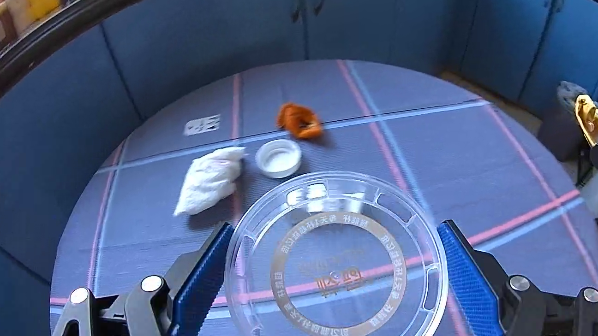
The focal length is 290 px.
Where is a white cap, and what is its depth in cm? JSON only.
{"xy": [279, 157], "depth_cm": 27.0}
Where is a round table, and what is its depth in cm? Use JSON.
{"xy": [498, 190], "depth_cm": 24.6}
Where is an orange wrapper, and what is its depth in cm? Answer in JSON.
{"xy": [300, 125], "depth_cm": 29.4}
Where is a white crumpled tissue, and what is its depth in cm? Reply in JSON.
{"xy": [210, 180], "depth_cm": 22.4}
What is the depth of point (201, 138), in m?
0.29
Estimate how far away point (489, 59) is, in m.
1.27
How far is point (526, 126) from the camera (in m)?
1.21
